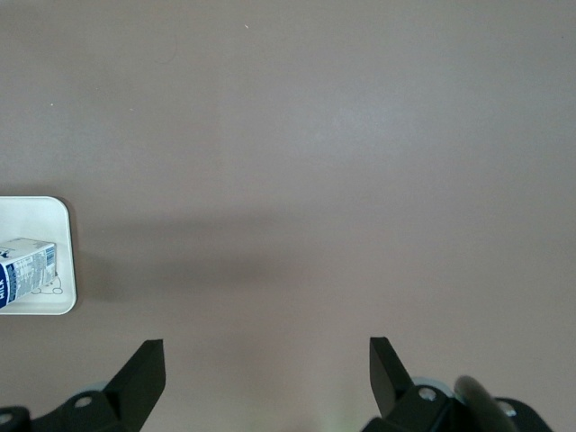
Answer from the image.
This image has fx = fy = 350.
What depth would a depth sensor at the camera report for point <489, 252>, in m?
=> Estimated at 0.614 m.
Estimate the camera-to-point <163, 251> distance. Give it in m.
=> Looks like 0.626 m.
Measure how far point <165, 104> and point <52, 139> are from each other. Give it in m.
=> Best guess: 0.209 m.
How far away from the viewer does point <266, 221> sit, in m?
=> 0.615 m or so.
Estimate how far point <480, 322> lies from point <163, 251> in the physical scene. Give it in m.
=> The distance is about 0.592 m.
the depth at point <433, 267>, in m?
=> 0.620 m, roughly.
